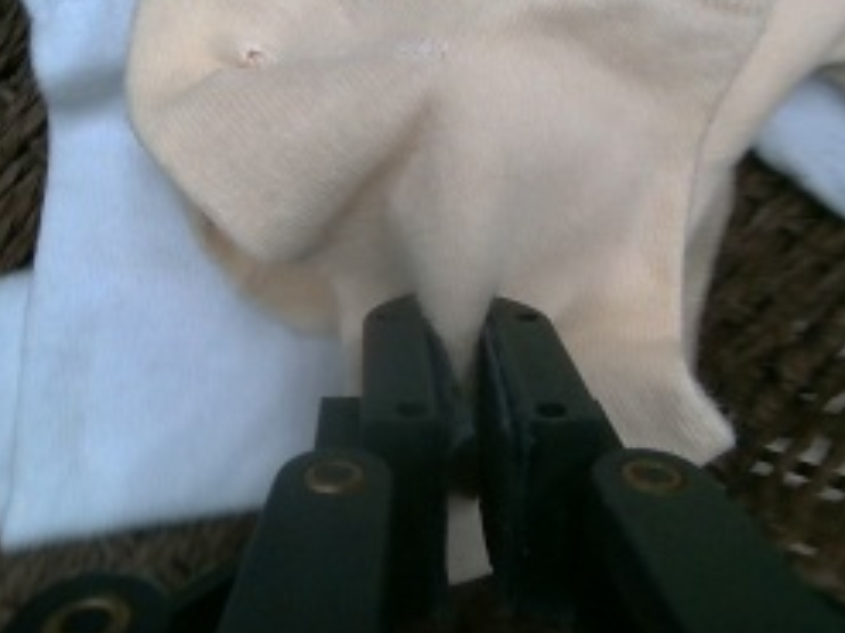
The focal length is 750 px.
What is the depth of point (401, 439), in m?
0.077
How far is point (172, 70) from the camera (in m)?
0.093
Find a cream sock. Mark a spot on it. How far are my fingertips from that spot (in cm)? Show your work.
Where the fingertips would meet: at (443, 361), depth ≈ 11.4 cm
Cream sock: at (432, 73), depth ≈ 9.1 cm
Forward = object depth - fingertip depth = 9.1 - 11.4 = -2.3 cm
Right of the fingertips ≈ -0.3 cm
Down from the fingertips ≈ -3.7 cm
Distance = √(forward² + right² + down²) = √((-2.3)² + (-0.3)² + (-3.7)²) = 4.4 cm
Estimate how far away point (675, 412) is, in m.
0.100
